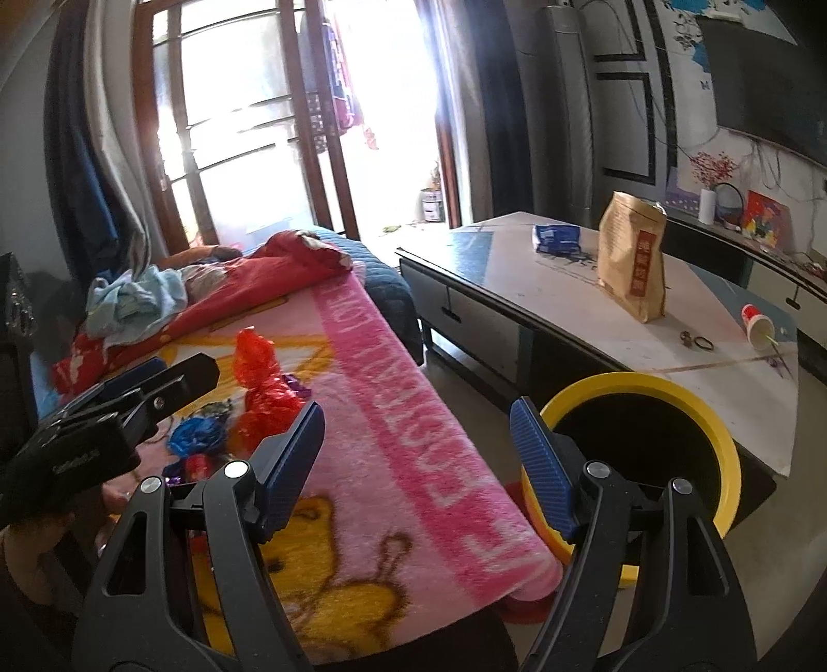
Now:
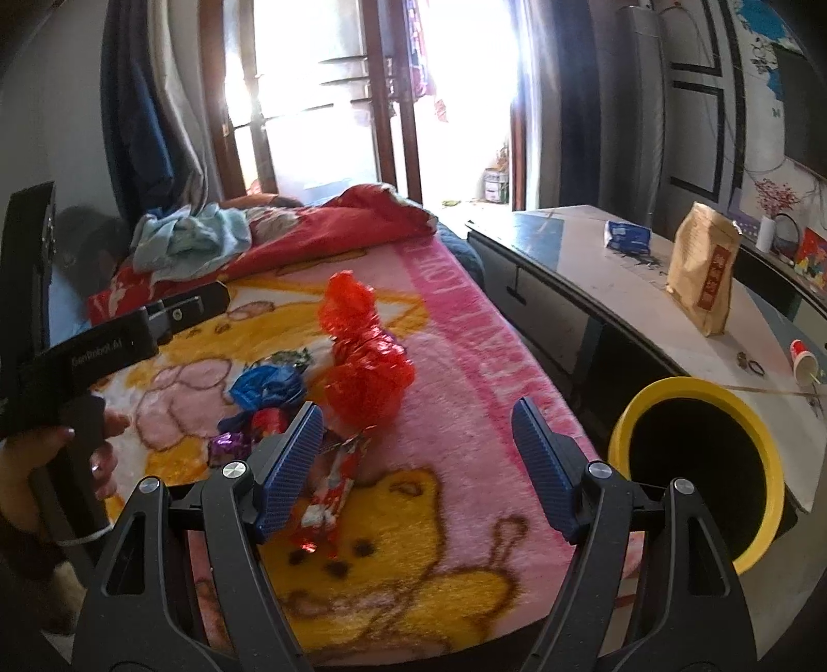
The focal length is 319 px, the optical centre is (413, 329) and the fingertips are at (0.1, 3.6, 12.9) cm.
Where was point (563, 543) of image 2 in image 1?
[450, 557]
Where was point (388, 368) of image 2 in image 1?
[281, 411]
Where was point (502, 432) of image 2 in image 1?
[390, 458]
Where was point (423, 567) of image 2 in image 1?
[321, 580]
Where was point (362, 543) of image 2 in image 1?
[272, 561]
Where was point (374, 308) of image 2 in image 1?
[274, 358]
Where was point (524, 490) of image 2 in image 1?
[409, 510]
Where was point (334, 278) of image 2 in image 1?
[240, 335]
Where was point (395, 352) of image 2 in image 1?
[288, 397]
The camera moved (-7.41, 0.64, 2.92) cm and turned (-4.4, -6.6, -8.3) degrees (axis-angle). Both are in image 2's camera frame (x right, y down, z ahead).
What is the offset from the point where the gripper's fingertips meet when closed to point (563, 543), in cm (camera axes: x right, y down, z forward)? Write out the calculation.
In image 1: (450, 557)
Lens distortion: too large to triangulate
Depth ≈ 15.3 cm
Right of the camera ≈ 9.6 cm
Down from the camera ≈ 13.7 cm
Offset = (right, down, depth) − fingertips = (9.6, 13.7, 15.3) − (0.1, 3.6, 12.9) = (9.5, 10.1, 2.4) cm
Between the fingers? no
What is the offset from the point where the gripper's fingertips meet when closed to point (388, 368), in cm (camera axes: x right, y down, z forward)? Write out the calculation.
In image 1: (281, 411)
Lens distortion: too large to triangulate
Depth ≈ 24.4 cm
Right of the camera = (x − centre x) × depth ÷ focal length = (388 − 413) × 24.4 ÷ 319 = -1.9 cm
Down from the camera = (y − centre y) × depth ÷ focal length = (368 − 329) × 24.4 ÷ 319 = 3.0 cm
Offset = (right, down, depth) − fingertips = (-1.9, 3.0, 24.4) − (0.1, 3.6, 12.9) = (-2.0, -0.6, 11.5) cm
Between the fingers? no
